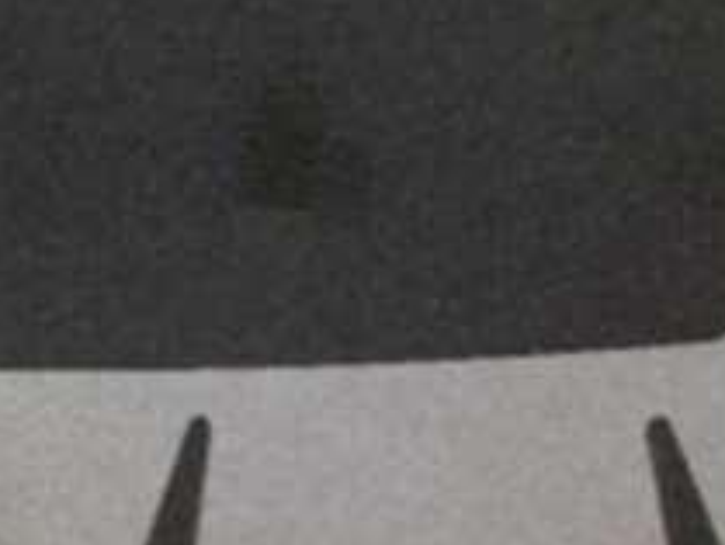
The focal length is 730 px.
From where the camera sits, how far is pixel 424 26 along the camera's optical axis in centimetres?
22.0

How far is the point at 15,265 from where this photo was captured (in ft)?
1.033

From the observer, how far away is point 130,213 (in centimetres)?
28.8

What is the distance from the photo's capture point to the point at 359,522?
0.572 m

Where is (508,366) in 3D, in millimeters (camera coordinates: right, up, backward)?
(77, -50, -379)

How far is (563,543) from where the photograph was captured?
2.073ft

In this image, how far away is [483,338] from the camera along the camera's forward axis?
35.7 centimetres

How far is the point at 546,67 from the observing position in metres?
0.231

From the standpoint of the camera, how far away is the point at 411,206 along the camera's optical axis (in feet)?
0.932

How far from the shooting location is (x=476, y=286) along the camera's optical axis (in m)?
0.324
